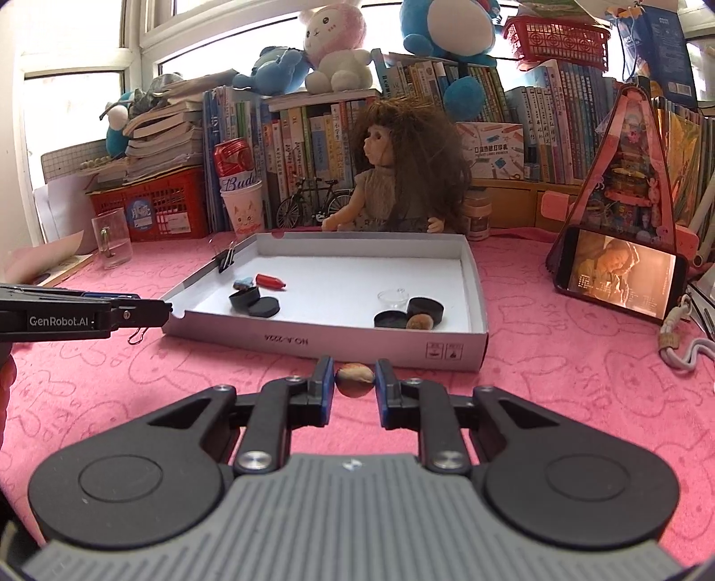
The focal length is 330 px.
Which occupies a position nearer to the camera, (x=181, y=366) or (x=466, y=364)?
(x=466, y=364)

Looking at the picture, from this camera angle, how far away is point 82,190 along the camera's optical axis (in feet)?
2.07

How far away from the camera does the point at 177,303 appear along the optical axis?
320 millimetres

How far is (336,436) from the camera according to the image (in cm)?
19.3

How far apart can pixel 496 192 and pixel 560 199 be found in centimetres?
15.2

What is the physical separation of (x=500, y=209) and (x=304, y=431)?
477mm

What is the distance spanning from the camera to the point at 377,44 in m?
0.57

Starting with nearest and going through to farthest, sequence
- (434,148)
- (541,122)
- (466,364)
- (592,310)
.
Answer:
(466,364)
(592,310)
(434,148)
(541,122)

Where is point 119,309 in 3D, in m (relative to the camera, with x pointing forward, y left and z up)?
(0.159, 0.135, -0.014)

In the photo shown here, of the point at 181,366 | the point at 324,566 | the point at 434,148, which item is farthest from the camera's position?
the point at 434,148

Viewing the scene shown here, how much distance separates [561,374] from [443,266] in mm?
221

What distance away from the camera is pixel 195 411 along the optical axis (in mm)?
77

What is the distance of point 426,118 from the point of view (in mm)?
403

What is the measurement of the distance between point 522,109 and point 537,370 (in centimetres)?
46.5

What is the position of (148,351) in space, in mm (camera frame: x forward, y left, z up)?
(276, 200, -66)

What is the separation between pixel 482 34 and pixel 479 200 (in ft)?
1.17

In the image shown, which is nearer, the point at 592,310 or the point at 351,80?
the point at 592,310

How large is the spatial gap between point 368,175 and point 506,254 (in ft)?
0.78

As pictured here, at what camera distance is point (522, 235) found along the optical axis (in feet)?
1.66

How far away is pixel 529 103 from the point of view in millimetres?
450

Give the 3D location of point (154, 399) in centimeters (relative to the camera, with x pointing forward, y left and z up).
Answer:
(21.9, 15.7, -9.1)

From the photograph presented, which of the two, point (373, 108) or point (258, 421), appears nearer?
point (258, 421)

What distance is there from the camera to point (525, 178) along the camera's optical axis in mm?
492
